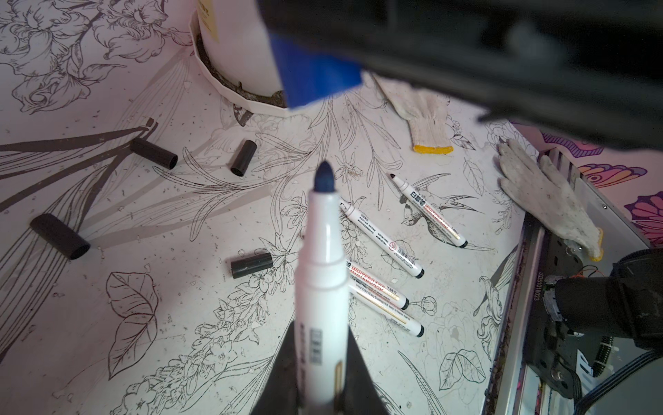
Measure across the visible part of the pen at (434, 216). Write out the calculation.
Physical size ≈ 12.7 cm
Edges: (391, 173), (464, 246)
Size in the image = √((464 − 391)² + (246 − 173)²) = 103 px
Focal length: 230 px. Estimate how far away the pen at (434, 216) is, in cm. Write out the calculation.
Distance = focal length × physical size ÷ size in the image = 230 × 12.7 ÷ 103 = 28.4 cm
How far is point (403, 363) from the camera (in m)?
0.231
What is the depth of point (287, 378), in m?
0.066
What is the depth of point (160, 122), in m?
0.222
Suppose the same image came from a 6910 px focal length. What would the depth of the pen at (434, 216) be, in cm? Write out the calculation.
Distance = focal length × physical size ÷ size in the image = 6910 × 12.7 ÷ 103 = 852.0 cm
